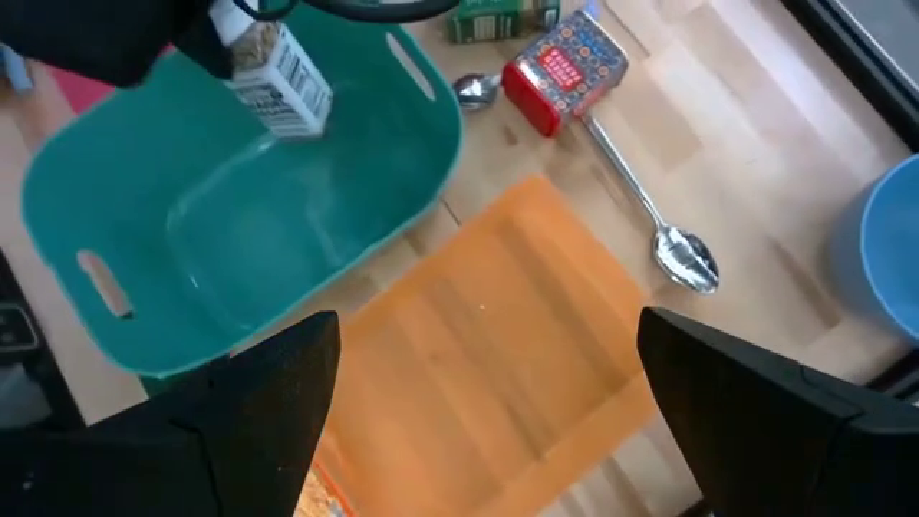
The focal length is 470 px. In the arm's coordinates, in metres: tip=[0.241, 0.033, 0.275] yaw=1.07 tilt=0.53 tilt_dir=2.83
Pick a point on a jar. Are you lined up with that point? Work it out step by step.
Jar: at (280, 72)
Going straight down, the gripper lands at: (508, 333)
Error right in the image ≈ -0.140 m
Error up in the image ≈ 0.162 m
Image right, in the arm's axes = (cos(yaw), sin(yaw)) = (cos(1.07), sin(1.07)) = (0.480, 0.877)
Image up, in the arm's axes = (-sin(yaw), cos(yaw)) = (-0.877, 0.480)
Move = error right × image right + error up × image up = -0.140 × (0.480, 0.877) + 0.162 × (-0.877, 0.480) = (-0.209, -0.045) m
New position = tip + move = (0.241, 0.033) + (-0.209, -0.045) = (0.032, -0.012) m
Distance to move = √((-0.209)² + (-0.045)²) = 0.214 m
Lined up (within 0.02 m)? 0.214 ≥ 0.02, so no
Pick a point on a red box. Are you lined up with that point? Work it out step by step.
Red box: at (566, 65)
Going straight down, the gripper lands at: (508, 333)
Error right in the image ≈ 0.050 m
Error up in the image ≈ 0.214 m
Image right, in the arm's axes = (cos(yaw), sin(yaw)) = (cos(1.07), sin(1.07)) = (0.480, 0.877)
Image up, in the arm's axes = (-sin(yaw), cos(yaw)) = (-0.877, 0.480)
Move = error right × image right + error up × image up = 0.050 × (0.480, 0.877) + 0.214 × (-0.877, 0.480) = (-0.164, 0.147) m
New position = tip + move = (0.241, 0.033) + (-0.164, 0.147) = (0.077, 0.180) m
Distance to move = √((-0.164)² + 0.147²) = 0.220 m
Lined up (within 0.02 m)? 0.220 ≥ 0.02, so no
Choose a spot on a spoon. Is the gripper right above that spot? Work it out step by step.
Spoon: at (648, 201)
Going straight down, the gripper lands at: (508, 333)
Error right in the image ≈ 0.121 m
Error up in the image ≈ 0.111 m
Image right, in the arm's axes = (cos(yaw), sin(yaw)) = (cos(1.07), sin(1.07)) = (0.480, 0.877)
Image up, in the arm's axes = (-sin(yaw), cos(yaw)) = (-0.877, 0.480)
Move = error right × image right + error up × image up = 0.121 × (0.480, 0.877) + 0.111 × (-0.877, 0.480) = (-0.039, 0.159) m
New position = tip + move = (0.241, 0.033) + (-0.039, 0.159) = (0.202, 0.192) m
Distance to move = √((-0.039)² + 0.159²) = 0.164 m
Lined up (within 0.02 m)? 0.164 ≥ 0.02, so no
